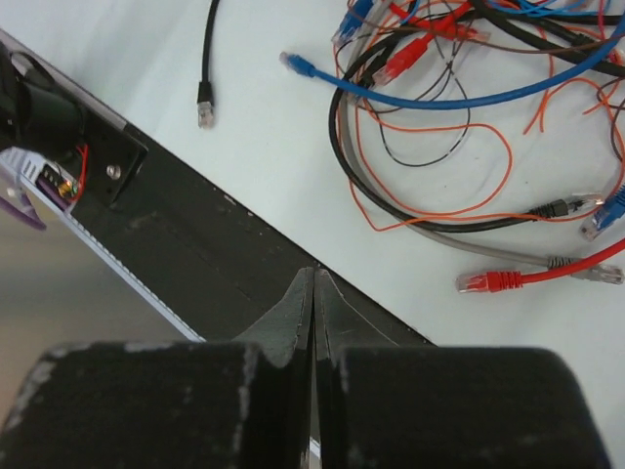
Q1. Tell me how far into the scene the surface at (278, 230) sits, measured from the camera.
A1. The surface at (278, 230) sits about 334 mm away.

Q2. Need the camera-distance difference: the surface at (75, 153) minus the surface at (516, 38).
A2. Around 143 mm, I think.

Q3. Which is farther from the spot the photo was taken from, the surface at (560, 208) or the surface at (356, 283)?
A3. The surface at (356, 283), I'd say.

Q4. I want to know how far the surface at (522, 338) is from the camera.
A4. 269 mm or so.

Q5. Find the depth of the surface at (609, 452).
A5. The camera is 249 mm from the surface at (609, 452).

